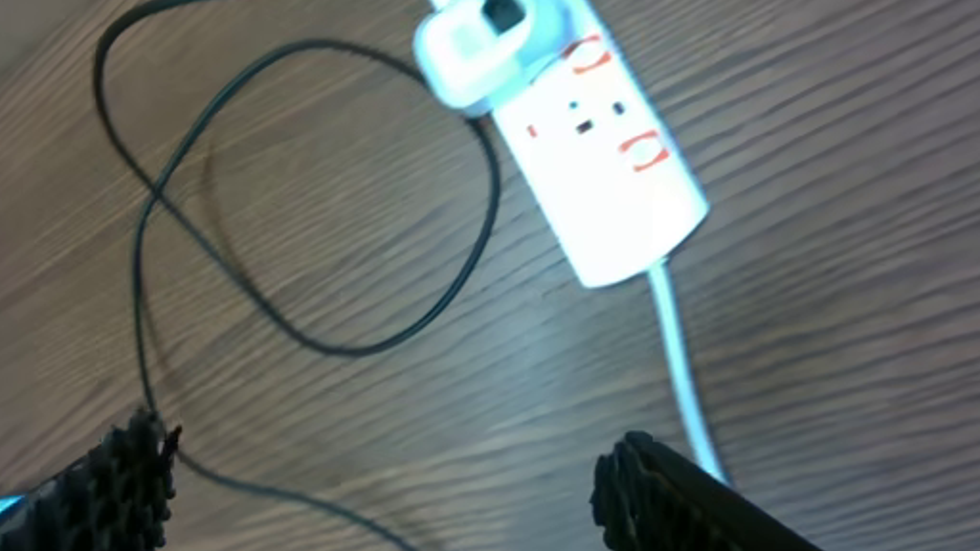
What is the distance that the fingertips are from the white adapter @ (469,44)? Use a full sentence.
Measured at the fingertips, my distance to the white adapter @ (469,44) is 231 millimeters.
By how much should the gripper move forward to bring its tips level with the red switches @ (632,150)? Use a full sentence.
Measured along the approach axis, the fingertips are short of the red switches @ (632,150) by 210 millimeters.
